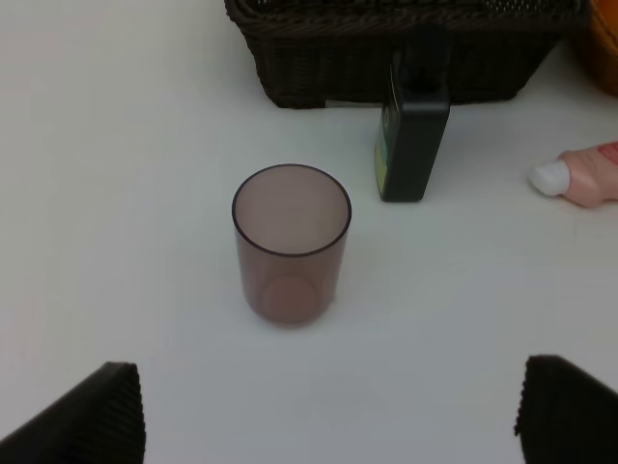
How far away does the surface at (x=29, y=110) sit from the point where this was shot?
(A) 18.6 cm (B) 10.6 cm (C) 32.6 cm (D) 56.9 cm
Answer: D
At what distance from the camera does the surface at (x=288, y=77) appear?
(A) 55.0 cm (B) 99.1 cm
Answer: A
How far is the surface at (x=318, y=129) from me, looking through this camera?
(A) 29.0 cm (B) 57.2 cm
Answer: B
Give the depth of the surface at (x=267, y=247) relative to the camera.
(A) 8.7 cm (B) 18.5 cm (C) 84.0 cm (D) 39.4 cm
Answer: D
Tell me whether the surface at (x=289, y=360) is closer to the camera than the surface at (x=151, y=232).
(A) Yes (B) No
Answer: A
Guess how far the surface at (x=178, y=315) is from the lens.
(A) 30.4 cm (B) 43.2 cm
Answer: B
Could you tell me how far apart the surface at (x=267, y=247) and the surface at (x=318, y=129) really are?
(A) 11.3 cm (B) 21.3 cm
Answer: B
